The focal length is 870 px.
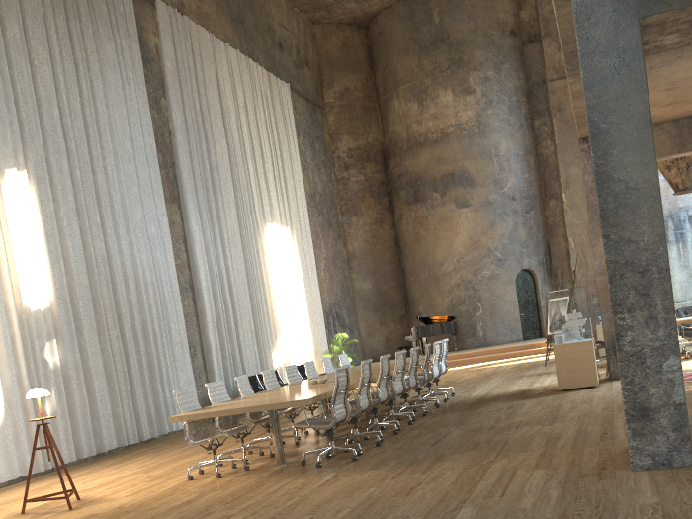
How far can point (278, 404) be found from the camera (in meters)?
8.83

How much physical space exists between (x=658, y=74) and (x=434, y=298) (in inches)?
714

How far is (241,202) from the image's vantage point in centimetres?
2094

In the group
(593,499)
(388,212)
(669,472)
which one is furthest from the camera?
(388,212)

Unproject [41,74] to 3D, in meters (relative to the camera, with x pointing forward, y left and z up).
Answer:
(14.20, 4.73, 2.81)

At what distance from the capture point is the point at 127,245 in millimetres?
15683

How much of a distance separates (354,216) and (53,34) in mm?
15827

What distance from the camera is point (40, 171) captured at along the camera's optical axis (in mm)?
13674

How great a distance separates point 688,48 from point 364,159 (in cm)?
2048

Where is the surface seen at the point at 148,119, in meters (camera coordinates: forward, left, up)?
(17.40, 3.78, 2.64)

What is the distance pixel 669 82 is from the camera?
37.0 ft

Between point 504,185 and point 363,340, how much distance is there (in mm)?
6782

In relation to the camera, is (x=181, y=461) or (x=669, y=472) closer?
(x=669, y=472)

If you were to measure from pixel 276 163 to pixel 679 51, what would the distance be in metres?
14.9

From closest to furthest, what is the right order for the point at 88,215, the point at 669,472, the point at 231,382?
1. the point at 669,472
2. the point at 88,215
3. the point at 231,382

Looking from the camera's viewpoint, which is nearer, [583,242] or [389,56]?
[583,242]

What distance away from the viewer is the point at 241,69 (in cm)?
2262

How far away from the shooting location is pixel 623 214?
21.3 feet

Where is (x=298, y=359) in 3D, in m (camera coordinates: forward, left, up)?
(22.47, 1.25, -2.58)

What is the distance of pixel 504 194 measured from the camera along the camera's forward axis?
2818 cm

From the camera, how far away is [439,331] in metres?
26.7

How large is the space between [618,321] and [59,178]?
33.4ft
